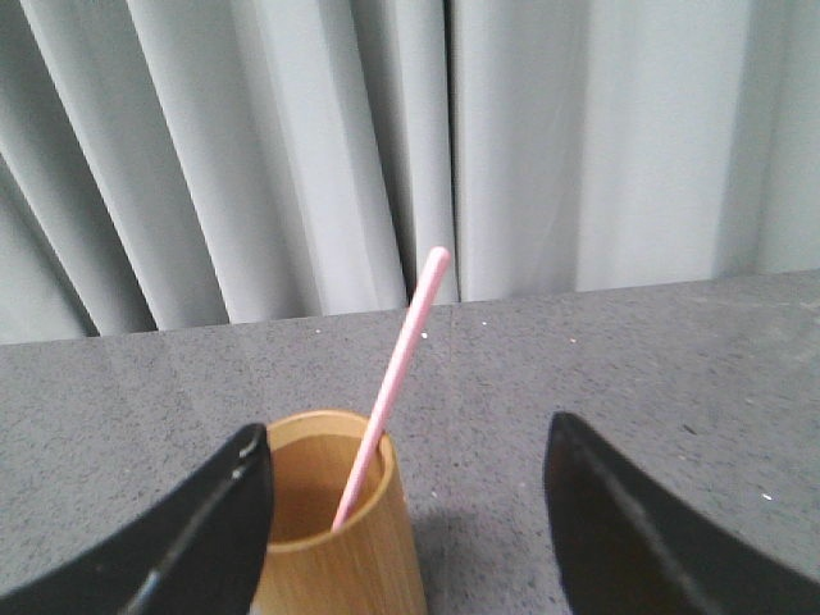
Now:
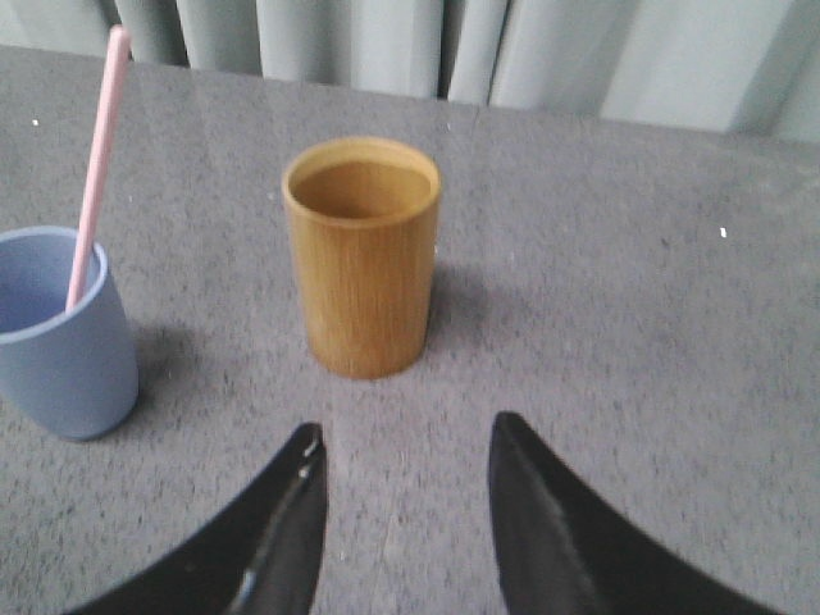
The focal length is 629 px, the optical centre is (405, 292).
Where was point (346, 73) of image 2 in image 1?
[315, 302]
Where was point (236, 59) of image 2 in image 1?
[202, 310]
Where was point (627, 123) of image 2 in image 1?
[607, 292]
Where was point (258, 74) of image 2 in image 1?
[225, 322]
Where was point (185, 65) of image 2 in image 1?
[151, 329]
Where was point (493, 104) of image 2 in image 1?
[465, 300]
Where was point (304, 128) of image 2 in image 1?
[275, 373]
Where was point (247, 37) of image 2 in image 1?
[209, 288]
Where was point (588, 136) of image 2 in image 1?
[571, 315]
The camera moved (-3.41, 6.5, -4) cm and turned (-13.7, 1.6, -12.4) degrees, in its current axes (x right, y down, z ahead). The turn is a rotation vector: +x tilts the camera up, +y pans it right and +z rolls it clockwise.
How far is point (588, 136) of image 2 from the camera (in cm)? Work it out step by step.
In image 1: (571, 315)
Lens distortion: small
Corrected for the turn = (571, 315) rotated by (13.7, -1.6, 12.4) degrees = (562, 198)
Shift in y = 198 - 136 = 62 px
Pixels from centre = 198 - 292 = -94 px
Depth = (focal length * move down - pixels from centre * move ahead) / shift = (629 * 6.5 - (-94) * (-4)) / 62 = (4088.5 - 376) / 62 = 3712.5 / 62 = 59.9 cm
